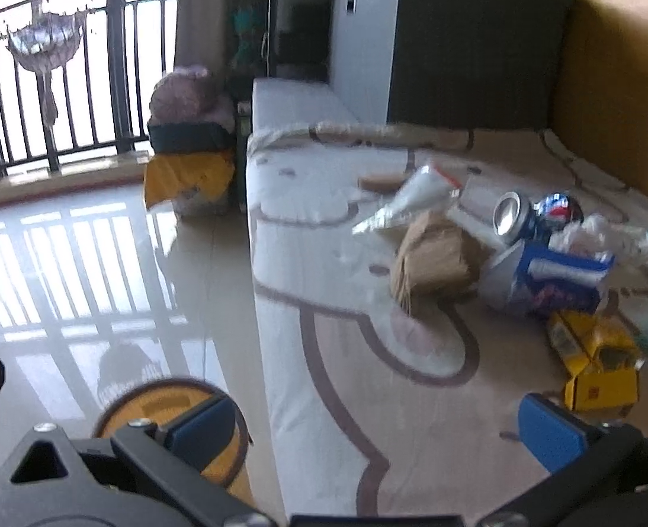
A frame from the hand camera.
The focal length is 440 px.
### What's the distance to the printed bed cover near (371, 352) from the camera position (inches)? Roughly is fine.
13 inches

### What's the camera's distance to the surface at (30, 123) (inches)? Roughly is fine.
75 inches

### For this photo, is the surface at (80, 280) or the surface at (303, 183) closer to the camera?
the surface at (303, 183)

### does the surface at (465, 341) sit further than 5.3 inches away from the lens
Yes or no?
yes

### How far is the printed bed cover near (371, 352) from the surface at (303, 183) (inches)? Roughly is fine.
13 inches

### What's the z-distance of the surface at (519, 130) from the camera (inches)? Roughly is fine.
31 inches

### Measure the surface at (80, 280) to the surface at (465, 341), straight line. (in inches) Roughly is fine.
56 inches

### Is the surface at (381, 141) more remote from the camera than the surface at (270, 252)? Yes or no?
yes

